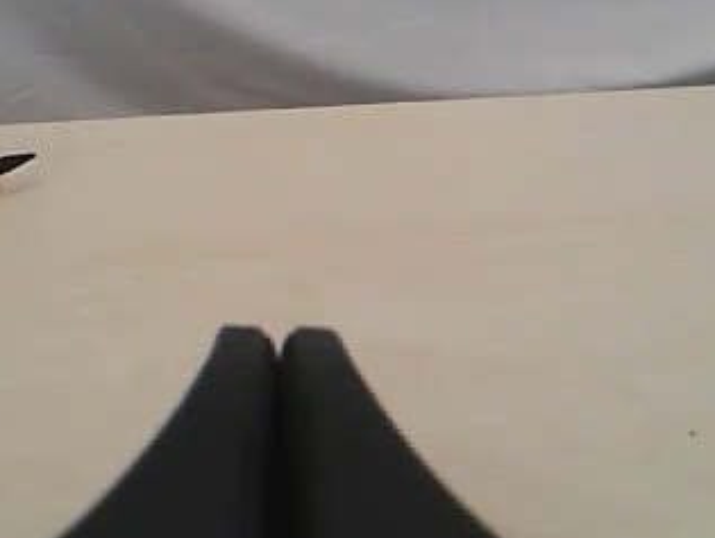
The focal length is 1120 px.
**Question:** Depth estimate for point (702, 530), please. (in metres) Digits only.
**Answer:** 0.406

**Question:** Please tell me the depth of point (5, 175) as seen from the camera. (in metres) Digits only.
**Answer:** 0.612

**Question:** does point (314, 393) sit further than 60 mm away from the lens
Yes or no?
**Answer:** yes

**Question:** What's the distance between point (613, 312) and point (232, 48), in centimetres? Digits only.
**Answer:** 75.6

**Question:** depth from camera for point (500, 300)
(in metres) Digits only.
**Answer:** 0.520

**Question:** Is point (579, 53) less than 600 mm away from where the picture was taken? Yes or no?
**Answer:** no

